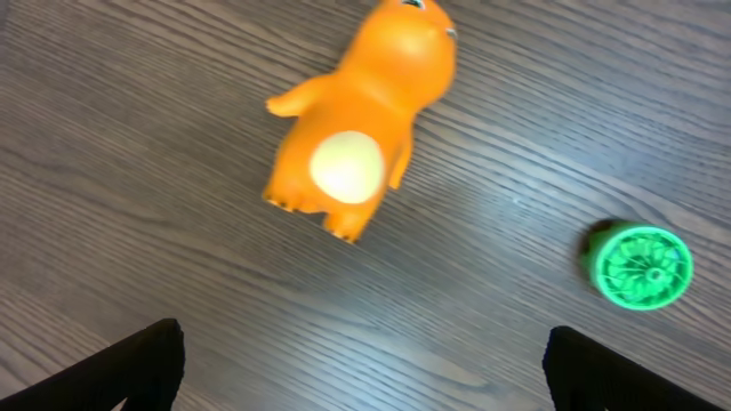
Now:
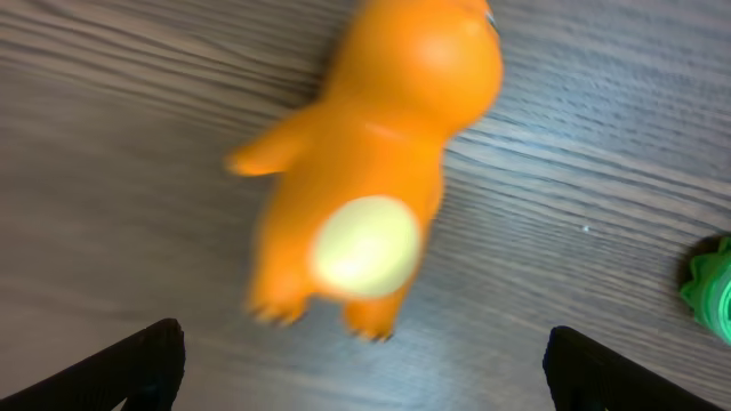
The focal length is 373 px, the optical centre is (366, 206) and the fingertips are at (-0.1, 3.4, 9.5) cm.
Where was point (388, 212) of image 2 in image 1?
[364, 144]
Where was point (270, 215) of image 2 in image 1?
[287, 140]
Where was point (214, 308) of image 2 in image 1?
[230, 226]
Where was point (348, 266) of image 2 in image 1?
[332, 177]
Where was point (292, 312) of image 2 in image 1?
[288, 203]
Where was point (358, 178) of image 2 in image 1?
[348, 119]
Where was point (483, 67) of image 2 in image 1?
[440, 61]
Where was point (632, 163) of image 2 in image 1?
[553, 156]
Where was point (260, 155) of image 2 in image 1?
[287, 102]
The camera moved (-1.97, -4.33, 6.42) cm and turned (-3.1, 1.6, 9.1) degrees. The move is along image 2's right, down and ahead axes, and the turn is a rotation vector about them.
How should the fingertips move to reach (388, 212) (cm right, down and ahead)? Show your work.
Same point in image 1: (364, 144)
Lens distortion: small
Without the rotation = (364, 144) rotated by (3.1, -1.6, -9.1) degrees = (342, 125)
Disparity in y = 125 - 212 = -87 px
Pixels from centre = 125 - 206 = -81 px
Depth = (focal length * move down - pixels from centre * move ahead) / disparity = (373 * (-4.33) - (-81) * 6.42) / (-87) = (-1615.09 - (-520.02)) / (-87) = -1095.07 / (-87) = 12.6 cm
Right of the camera = (x - centre x) * depth / focal length = (388 - 366) * 12.6 / 373 = 0.7 cm
Down from the camera = (y - centre y) * depth / focal length = (212 - 206) * 12.6 / 373 = 0.2 cm
From the fingertips = (right, down, depth) - fingertips = (0.7, 0.2, 12.6) - (-0.1, 3.4, 9.5) = (0.8, -3.2, 3.1) cm
Is that point where the fingertips would close? no
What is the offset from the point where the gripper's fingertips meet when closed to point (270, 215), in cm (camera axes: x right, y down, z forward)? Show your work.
Same point in image 1: (287, 140)
Lens distortion: small
Without the rotation = (287, 140) rotated by (3.1, -1.6, -9.1) degrees = (264, 133)
Disparity in y = 133 - 215 = -82 px
Pixels from centre = 133 - 206 = -73 px
Depth = (focal length * move down - pixels from centre * move ahead) / disparity = (373 * (-4.33) - (-73) * 6.42) / (-82) = (-1615.09 - (-468.66)) / (-82) = -1146.43 / (-82) = 14.0 cm
Right of the camera = (x - centre x) * depth / focal length = (270 - 366) * 14.0 / 373 = -3.6 cm
Down from the camera = (y - centre y) * depth / focal length = (215 - 206) * 14.0 / 373 = 0.3 cm
From the fingertips = (right, down, depth) - fingertips = (-3.6, 0.3, 14.0) - (-0.1, 3.4, 9.5) = (-3.5, -3.1, 4.5) cm
Is that point where the fingertips would close? no
